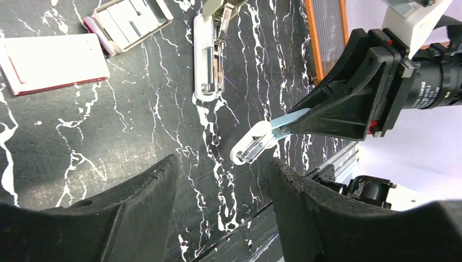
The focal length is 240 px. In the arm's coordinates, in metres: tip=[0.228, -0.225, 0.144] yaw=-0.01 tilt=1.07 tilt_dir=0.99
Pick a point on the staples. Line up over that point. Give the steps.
Staples: at (129, 17)
Where the gripper would land: (133, 145)
Error right in the image ≈ -0.007 m
Error up in the image ≈ 0.126 m
Image right, in the arm's axes = (cos(yaw), sin(yaw)) = (cos(-0.01), sin(-0.01)) = (1.000, -0.010)
Image up, in the arm's axes = (-sin(yaw), cos(yaw)) = (0.010, 1.000)
Move = error right · image right + error up · image up = -0.007 · (1.000, -0.010) + 0.126 · (0.010, 1.000) = (-0.006, 0.126) m
New position = tip + move = (0.228, -0.225) + (-0.006, 0.126) = (0.222, -0.099) m
Distance to move = √((-0.006)² + 0.126²) = 0.126 m
Lined up before moving (within 0.02 m)? 0.126 ≥ 0.02, so no
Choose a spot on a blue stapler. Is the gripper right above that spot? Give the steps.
Blue stapler: at (254, 146)
Where the gripper would land: (133, 145)
Error right in the image ≈ 0.124 m
Error up in the image ≈ -0.005 m
Image right, in the arm's axes = (cos(yaw), sin(yaw)) = (cos(-0.01), sin(-0.01)) = (1.000, -0.010)
Image up, in the arm's axes = (-sin(yaw), cos(yaw)) = (0.010, 1.000)
Move = error right · image right + error up · image up = 0.124 · (1.000, -0.010) + (-0.005) · (0.010, 1.000) = (0.124, -0.006) m
New position = tip + move = (0.228, -0.225) + (0.124, -0.006) = (0.352, -0.231) m
Distance to move = √(0.124² + (-0.006)²) = 0.124 m
Lined up (within 0.02 m)? 0.124 ≥ 0.02, so no
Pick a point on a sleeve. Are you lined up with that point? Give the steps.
Sleeve: at (54, 63)
Where the gripper would land: (133, 145)
Error right in the image ≈ -0.069 m
Error up in the image ≈ 0.070 m
Image right, in the arm's axes = (cos(yaw), sin(yaw)) = (cos(-0.01), sin(-0.01)) = (1.000, -0.010)
Image up, in the arm's axes = (-sin(yaw), cos(yaw)) = (0.010, 1.000)
Move = error right · image right + error up · image up = -0.069 · (1.000, -0.010) + 0.070 · (0.010, 1.000) = (-0.068, 0.071) m
New position = tip + move = (0.228, -0.225) + (-0.068, 0.071) = (0.160, -0.154) m
Distance to move = √((-0.068)² + 0.071²) = 0.098 m
Lined up (within 0.02 m)? 0.098 ≥ 0.02, so no
